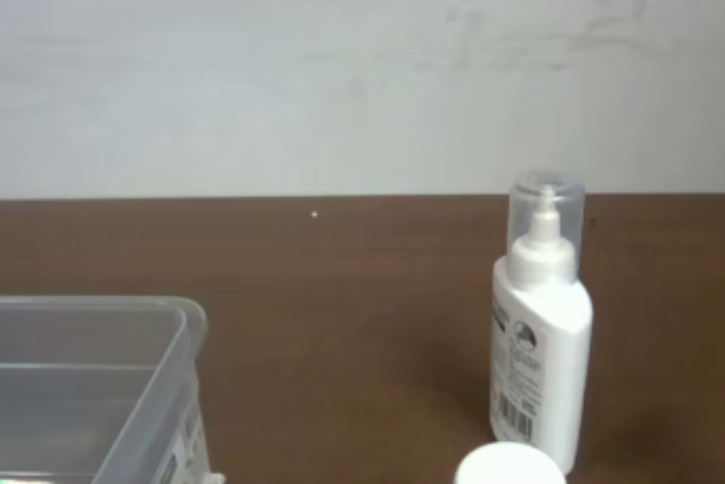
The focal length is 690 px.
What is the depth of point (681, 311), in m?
0.450
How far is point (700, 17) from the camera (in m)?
0.560
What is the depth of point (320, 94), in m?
0.613
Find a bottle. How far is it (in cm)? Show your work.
Pixel: (544, 307)
Endpoints: (494, 320), (591, 323)
Span in the image = √((591 − 494)² + (323 − 320)²) = 97 px
True span ≈ 4.2 cm
Distance = focal length × true span ÷ span in the image = 690 × 4.2 ÷ 97 = 29.9 cm
